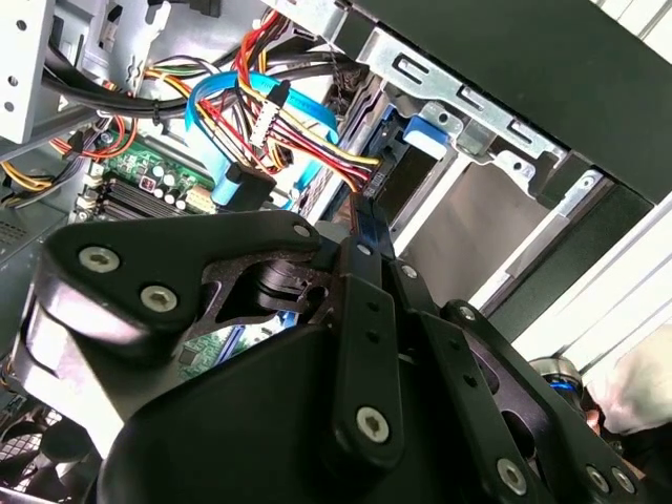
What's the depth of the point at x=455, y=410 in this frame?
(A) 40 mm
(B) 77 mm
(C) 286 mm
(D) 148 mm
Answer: B
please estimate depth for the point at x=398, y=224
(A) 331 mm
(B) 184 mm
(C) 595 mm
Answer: B
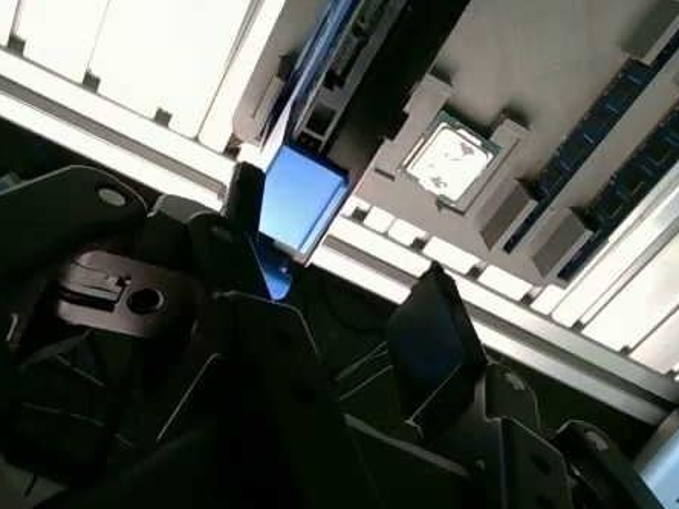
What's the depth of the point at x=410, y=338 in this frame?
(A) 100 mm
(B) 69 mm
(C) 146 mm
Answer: C
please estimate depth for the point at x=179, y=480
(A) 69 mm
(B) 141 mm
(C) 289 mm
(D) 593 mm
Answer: A
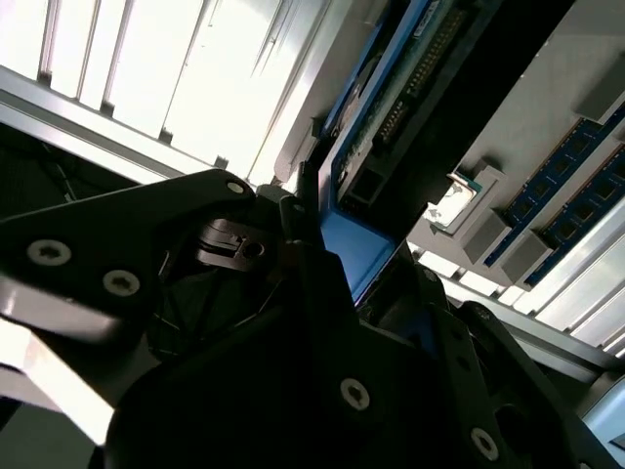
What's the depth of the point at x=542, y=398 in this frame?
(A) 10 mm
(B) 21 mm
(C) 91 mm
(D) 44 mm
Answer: C
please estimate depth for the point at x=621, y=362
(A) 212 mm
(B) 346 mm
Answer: B
